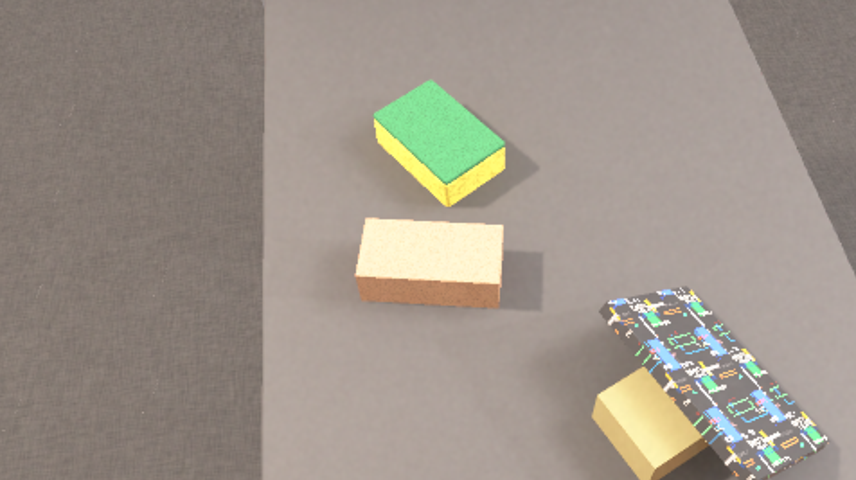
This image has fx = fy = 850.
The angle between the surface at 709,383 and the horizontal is 33°.
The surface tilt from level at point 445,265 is 0°.
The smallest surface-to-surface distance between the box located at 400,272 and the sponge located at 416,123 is 47 millimeters.
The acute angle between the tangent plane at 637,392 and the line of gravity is 90°.
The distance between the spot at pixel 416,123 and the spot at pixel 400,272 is 173 millimeters.
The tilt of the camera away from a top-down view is 35°.
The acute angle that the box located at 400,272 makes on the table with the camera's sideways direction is 6°.
